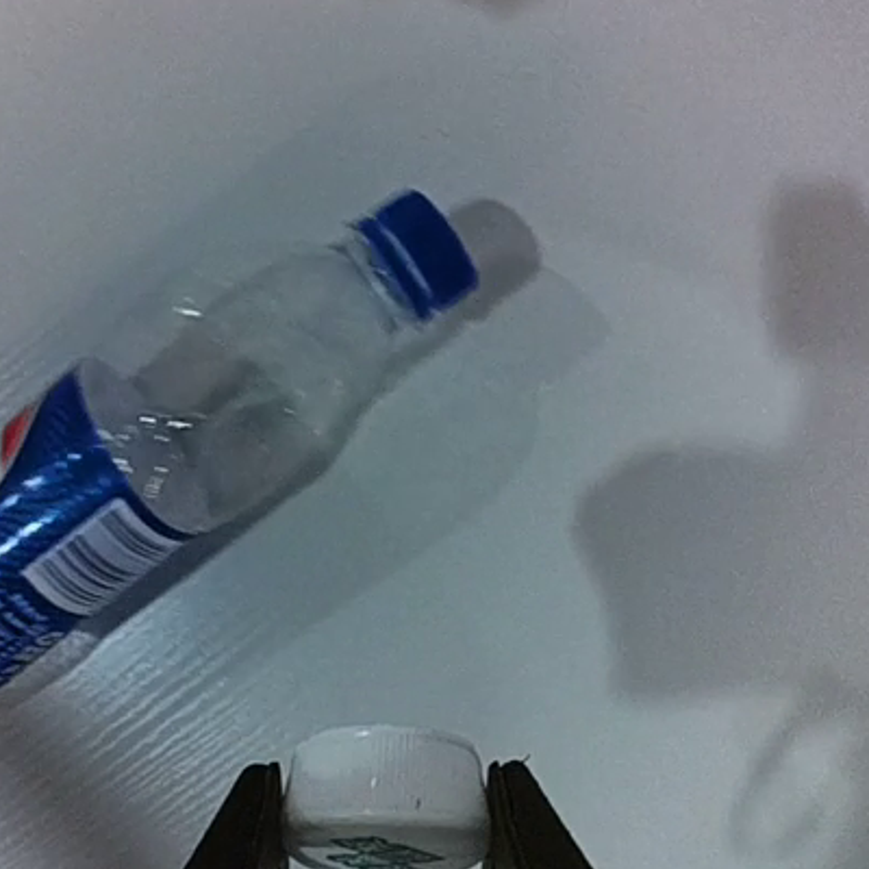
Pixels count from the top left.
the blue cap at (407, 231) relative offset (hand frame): 0.7 cm right, 5.5 cm up, 11.4 cm forward
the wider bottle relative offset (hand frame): 5.6 cm left, 1.2 cm up, 7.6 cm forward
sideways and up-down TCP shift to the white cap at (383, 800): 0.0 cm left, 1.2 cm up
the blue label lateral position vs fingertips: 7.9 cm left
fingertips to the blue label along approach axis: 7.0 cm
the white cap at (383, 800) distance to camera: 8.1 cm
